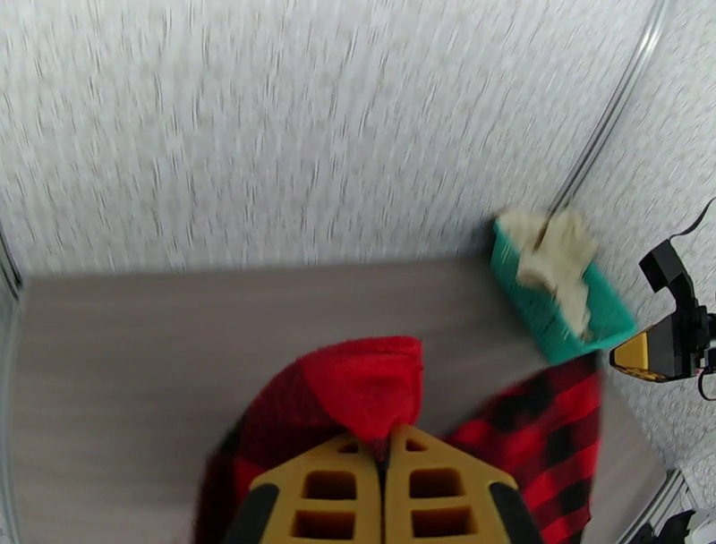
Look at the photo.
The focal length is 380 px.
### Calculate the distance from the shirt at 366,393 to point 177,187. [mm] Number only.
494

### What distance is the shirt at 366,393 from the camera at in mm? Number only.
83

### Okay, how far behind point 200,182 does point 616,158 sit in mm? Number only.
227

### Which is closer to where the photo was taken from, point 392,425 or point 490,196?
point 392,425

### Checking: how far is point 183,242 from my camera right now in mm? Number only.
538

